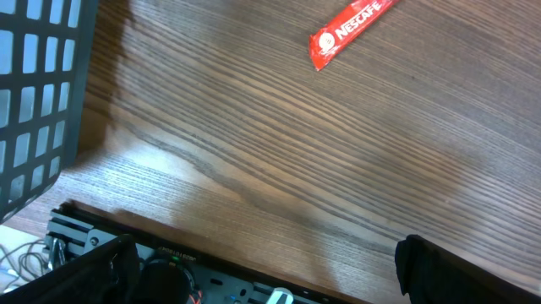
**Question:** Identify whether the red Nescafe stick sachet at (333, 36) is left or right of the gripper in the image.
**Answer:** Right!

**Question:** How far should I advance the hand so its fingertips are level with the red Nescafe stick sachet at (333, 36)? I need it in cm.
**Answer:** The red Nescafe stick sachet at (333, 36) is 22 centimetres ahead.

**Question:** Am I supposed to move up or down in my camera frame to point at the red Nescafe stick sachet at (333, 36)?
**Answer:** Move up in the image.

